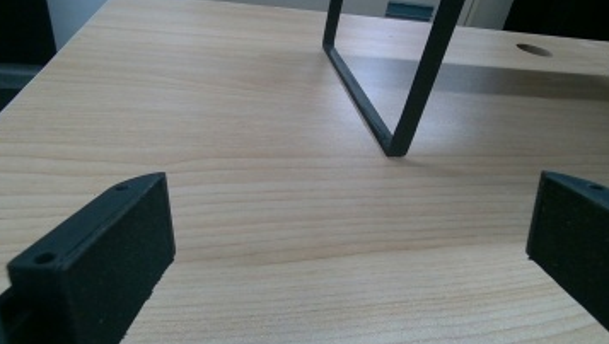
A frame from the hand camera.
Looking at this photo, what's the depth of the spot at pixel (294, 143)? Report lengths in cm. 19.7 centimeters
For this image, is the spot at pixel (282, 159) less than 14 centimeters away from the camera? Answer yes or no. no
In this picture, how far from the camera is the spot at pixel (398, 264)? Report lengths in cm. 14.1 centimeters
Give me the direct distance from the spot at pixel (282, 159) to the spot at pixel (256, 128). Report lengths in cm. 3.0 centimeters
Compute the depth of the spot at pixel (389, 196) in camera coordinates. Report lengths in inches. 6.8 inches
